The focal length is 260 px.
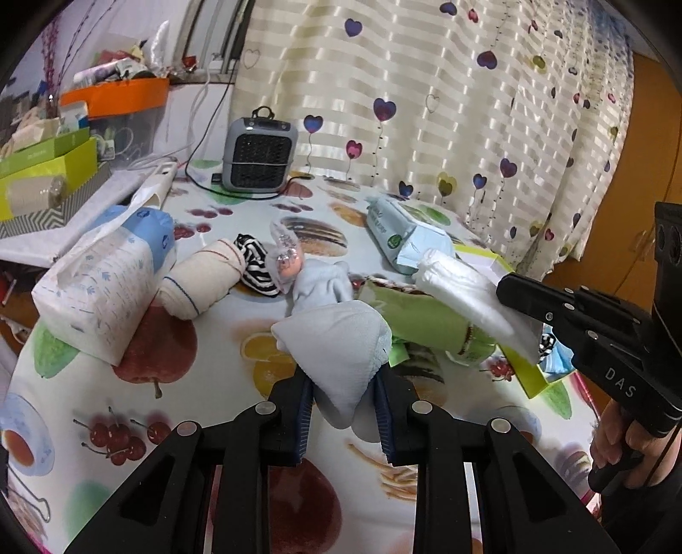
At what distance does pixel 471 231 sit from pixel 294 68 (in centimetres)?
59.7

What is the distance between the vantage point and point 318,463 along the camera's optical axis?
150 millimetres

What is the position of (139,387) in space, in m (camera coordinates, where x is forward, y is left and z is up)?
(0.143, 0.150, -0.073)

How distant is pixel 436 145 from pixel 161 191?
0.666m

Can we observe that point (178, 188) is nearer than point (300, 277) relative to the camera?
No

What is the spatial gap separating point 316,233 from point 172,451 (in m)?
0.347

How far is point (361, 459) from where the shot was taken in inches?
6.23

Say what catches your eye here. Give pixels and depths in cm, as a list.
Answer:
- pale sock [337, 341]: 10.1 cm

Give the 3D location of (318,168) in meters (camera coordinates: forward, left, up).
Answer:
(0.607, 0.055, 0.304)

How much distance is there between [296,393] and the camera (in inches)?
3.46

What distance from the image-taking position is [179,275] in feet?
0.591

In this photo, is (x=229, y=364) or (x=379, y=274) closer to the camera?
(x=229, y=364)

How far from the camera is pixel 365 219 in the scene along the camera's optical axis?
46.7 centimetres

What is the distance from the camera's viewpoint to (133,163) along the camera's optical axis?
0.426 meters

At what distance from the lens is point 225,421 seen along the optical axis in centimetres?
15.3

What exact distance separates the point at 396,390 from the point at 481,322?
0.296 ft

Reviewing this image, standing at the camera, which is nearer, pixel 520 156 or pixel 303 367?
pixel 303 367

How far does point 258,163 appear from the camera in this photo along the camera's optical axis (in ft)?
1.250
